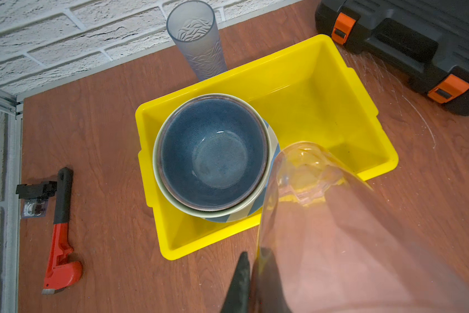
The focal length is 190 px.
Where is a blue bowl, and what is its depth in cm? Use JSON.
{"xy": [213, 142], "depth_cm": 29.0}
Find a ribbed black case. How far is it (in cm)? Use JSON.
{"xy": [440, 27], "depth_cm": 34.7}
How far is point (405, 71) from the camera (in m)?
0.381
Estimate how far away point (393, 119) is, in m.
0.393
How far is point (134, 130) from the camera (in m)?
0.431
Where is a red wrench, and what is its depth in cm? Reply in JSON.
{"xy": [63, 272], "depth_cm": 34.2}
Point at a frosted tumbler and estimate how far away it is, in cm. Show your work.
Pixel: (192, 27)
Edges: (178, 47), (218, 31)
Apparent size = √((218 − 178)² + (47 − 31)²) = 43 px
Real size ≈ 7.4 cm
Depth = focal length × real size / apparent size = 190 × 7.4 / 43 = 32.7 cm
